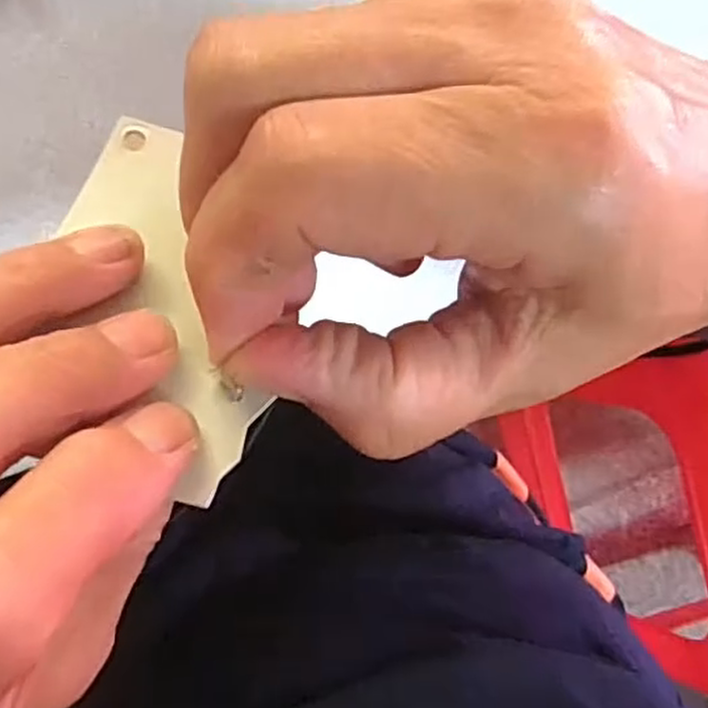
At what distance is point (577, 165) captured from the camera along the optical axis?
0.334 ft

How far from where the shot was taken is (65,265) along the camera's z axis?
0.448ft

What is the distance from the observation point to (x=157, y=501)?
118 millimetres

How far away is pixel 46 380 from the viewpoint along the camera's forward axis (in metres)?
0.117

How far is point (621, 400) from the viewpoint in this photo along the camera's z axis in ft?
2.166

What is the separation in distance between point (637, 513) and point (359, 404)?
1072 millimetres

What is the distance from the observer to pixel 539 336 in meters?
0.130

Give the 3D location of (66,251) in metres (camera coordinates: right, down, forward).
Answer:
(-0.055, -0.020, 0.137)

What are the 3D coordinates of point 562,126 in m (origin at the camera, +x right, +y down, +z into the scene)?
(0.027, -0.031, 0.102)

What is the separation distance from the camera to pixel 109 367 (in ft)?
0.416

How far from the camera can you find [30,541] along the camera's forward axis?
10.2 cm

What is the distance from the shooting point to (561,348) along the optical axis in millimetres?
132

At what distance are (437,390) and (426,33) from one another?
0.057 metres

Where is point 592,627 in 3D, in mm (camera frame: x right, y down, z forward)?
(114, 131, 378)
